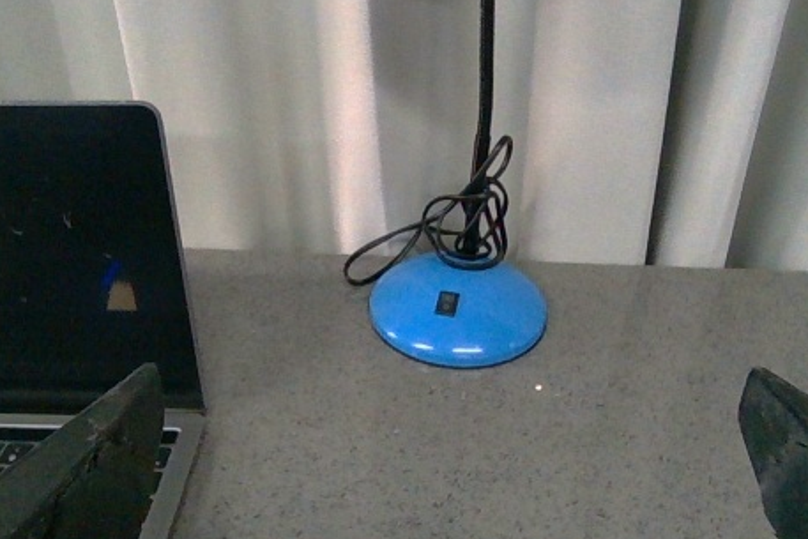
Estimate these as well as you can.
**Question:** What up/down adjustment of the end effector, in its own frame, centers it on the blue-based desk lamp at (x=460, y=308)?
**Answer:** 24.5 cm down

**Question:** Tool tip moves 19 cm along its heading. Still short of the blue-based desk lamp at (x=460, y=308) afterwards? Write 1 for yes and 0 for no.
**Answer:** 1

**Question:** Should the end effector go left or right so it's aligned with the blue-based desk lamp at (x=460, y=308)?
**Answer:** Right

